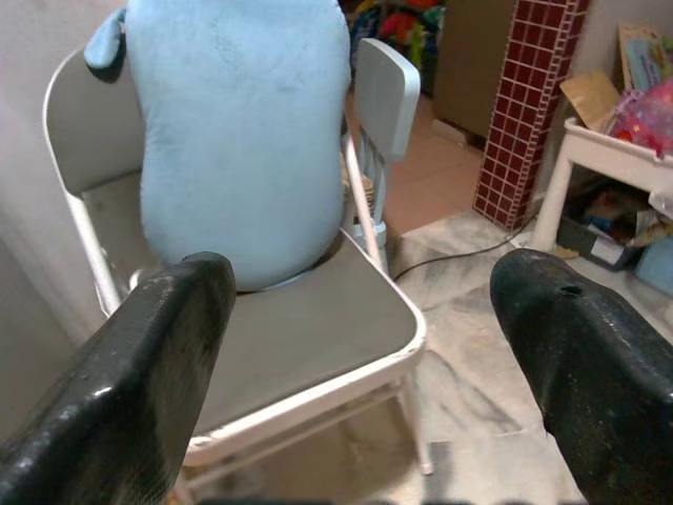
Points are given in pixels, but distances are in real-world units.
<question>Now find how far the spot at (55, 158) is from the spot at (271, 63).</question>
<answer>It comes to 324 mm.</answer>
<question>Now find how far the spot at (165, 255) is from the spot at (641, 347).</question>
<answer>It comes to 637 mm.</answer>
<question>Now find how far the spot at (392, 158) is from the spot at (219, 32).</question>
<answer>It comes to 409 mm.</answer>
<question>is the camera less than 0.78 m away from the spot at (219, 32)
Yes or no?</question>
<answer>Yes.</answer>
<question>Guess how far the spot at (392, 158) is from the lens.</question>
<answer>About 864 mm from the camera.</answer>
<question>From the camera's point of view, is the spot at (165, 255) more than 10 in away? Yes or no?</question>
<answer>Yes.</answer>
